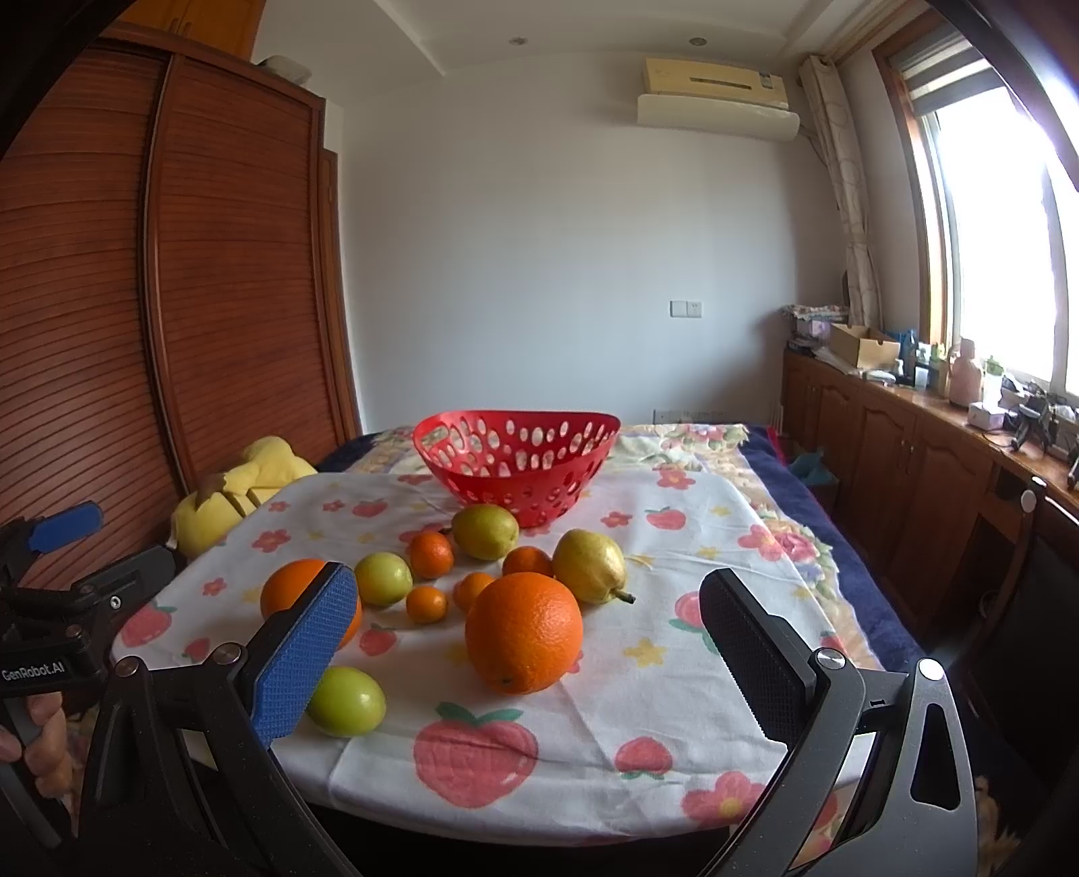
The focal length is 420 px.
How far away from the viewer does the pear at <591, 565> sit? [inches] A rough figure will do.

Approximately 12 inches

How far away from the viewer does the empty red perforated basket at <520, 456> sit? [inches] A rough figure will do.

Approximately 23 inches

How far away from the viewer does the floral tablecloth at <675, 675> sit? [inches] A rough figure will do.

Approximately 10 inches

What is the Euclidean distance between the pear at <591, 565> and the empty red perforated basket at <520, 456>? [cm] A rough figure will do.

Approximately 29 centimeters

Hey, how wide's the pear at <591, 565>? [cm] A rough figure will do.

Approximately 6 centimeters

